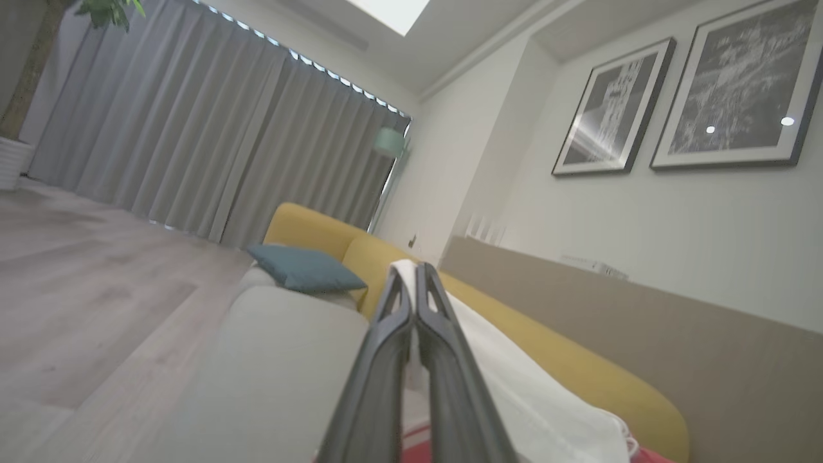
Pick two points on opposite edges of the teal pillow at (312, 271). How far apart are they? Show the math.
Real span: about 49.7 cm
Edges: (258, 264), (359, 278)
Span in the image = sqrt((359 - 258)^2 + (278 - 264)^2) = 102 px
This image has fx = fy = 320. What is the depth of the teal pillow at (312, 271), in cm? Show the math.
Distance = focal length * real span / span in the image = 320 * 49.7 / 102 = 155.9 cm
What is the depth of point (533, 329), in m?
0.804
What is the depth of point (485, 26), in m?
2.248
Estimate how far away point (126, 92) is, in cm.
268.5
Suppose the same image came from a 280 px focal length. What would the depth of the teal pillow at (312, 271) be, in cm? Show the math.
Distance = focal length * real span / span in the image = 280 * 49.7 / 102 = 136.4 cm
